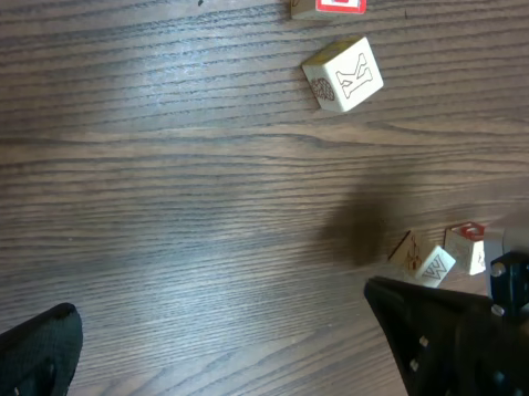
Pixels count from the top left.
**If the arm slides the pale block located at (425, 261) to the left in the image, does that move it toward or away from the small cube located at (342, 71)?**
toward

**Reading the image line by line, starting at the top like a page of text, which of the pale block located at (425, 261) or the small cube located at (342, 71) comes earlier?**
the small cube

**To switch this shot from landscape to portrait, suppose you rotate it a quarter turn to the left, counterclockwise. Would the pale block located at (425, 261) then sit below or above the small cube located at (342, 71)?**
above

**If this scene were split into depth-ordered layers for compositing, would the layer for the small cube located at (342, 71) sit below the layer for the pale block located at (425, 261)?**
no

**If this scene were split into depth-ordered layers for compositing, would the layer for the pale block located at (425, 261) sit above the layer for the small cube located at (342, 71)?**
no

